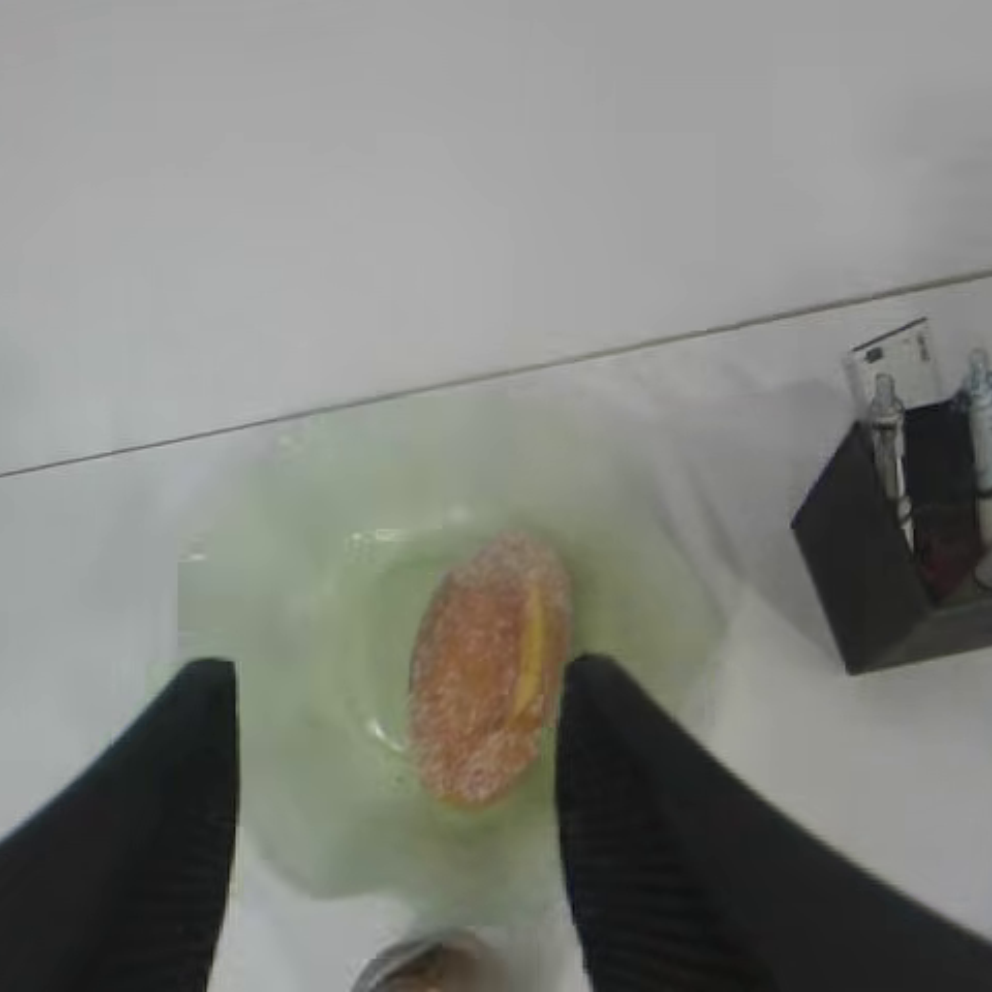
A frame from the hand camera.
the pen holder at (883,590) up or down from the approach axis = down
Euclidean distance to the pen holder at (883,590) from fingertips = 307 millimeters
